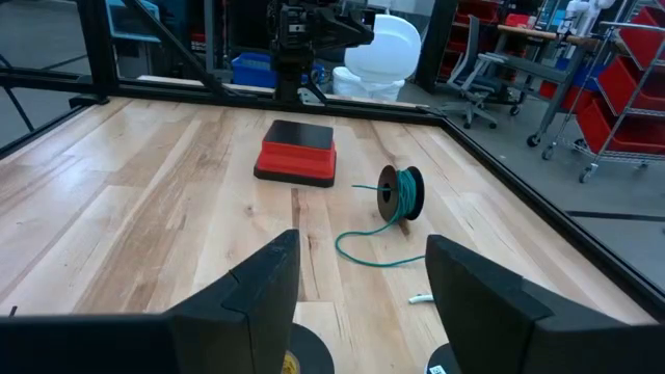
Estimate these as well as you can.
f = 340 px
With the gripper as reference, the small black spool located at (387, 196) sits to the right.
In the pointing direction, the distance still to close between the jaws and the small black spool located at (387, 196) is 29.5 centimeters.
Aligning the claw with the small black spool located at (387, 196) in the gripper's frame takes 5.5 centimeters to the right and 10.2 centimeters down.
